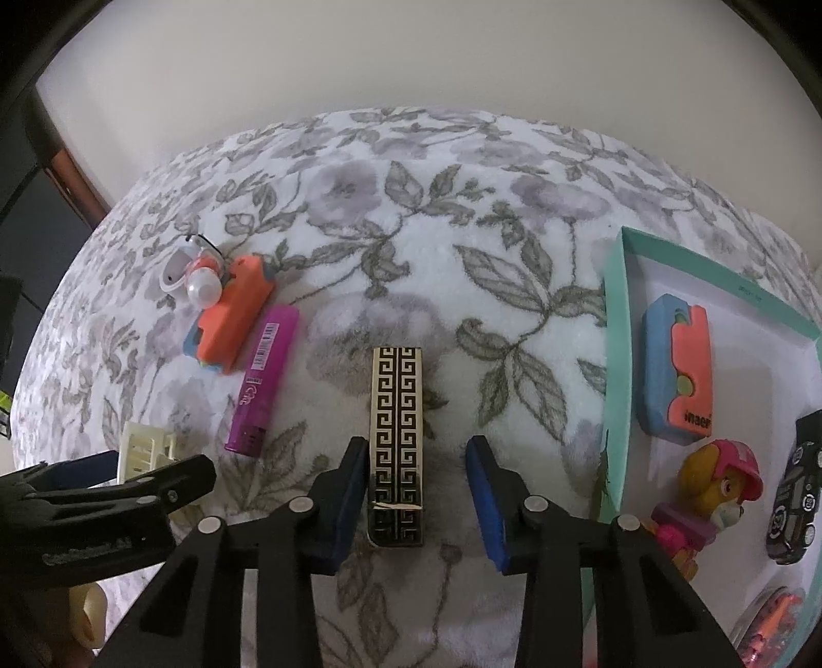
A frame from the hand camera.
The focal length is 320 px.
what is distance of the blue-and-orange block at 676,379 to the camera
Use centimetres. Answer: Maybe 10.3 centimetres.
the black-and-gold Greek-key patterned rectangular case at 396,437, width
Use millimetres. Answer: I'd estimate 19 millimetres.
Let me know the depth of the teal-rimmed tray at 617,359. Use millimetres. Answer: The camera is 116 millimetres from the teal-rimmed tray at 617,359.
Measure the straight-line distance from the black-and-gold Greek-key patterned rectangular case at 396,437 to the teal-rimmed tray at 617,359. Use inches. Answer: About 3.8 inches.
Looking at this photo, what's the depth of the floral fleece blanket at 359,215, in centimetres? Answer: 19.6 centimetres, roughly.
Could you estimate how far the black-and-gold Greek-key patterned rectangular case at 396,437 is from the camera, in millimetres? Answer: Roughly 115 millimetres.
